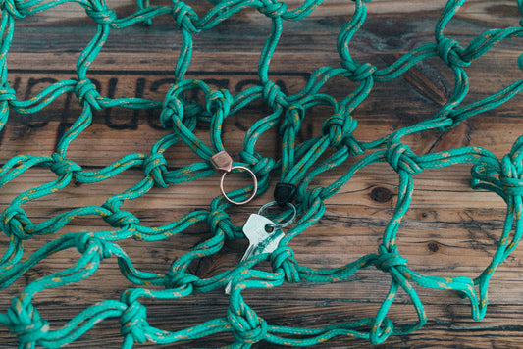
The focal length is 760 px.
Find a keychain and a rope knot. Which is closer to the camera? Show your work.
Keychain: at (263, 233), depth ≈ 50.2 cm
Rope knot: at (26, 323), depth ≈ 42.1 cm
Depths: 42.1 < 50.2
Closer: rope knot
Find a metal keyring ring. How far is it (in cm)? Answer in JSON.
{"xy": [253, 180], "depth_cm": 54.0}
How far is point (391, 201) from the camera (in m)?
0.535
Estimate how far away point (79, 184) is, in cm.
54.5
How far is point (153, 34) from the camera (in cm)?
62.7
